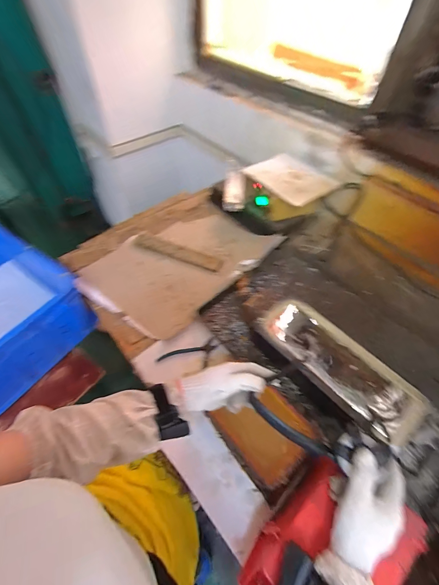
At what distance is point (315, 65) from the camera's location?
0.871 metres

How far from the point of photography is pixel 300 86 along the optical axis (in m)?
0.936

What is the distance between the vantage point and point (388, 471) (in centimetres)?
37.5

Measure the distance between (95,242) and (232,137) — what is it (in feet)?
2.796

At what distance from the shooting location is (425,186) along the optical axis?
2.470ft

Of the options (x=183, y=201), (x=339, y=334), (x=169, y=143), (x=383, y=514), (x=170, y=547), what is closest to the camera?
(x=383, y=514)

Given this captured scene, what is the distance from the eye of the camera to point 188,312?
75.8cm

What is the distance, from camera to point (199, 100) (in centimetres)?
126.0

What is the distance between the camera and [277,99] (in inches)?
40.43

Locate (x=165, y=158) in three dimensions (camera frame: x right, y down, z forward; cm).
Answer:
(-30.9, -77.0, 158.8)

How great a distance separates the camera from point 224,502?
19.68 inches

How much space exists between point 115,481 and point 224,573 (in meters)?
0.784

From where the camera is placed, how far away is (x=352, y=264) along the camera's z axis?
3.056 feet

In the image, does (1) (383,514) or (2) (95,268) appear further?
(2) (95,268)

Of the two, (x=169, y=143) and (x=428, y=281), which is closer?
(x=428, y=281)

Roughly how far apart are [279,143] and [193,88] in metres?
0.467

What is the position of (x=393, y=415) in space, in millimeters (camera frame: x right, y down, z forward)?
(318, 226, 509)

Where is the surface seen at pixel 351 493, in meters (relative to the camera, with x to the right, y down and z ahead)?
(0.174, 0.265, 0.365)

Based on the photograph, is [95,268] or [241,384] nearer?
[241,384]

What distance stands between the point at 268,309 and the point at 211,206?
59.2cm

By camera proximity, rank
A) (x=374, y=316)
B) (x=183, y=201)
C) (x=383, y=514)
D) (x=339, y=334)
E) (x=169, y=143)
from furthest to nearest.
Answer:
(x=169, y=143) > (x=183, y=201) > (x=374, y=316) > (x=339, y=334) > (x=383, y=514)

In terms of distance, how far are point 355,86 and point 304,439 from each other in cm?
100.7

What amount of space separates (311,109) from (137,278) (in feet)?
2.740
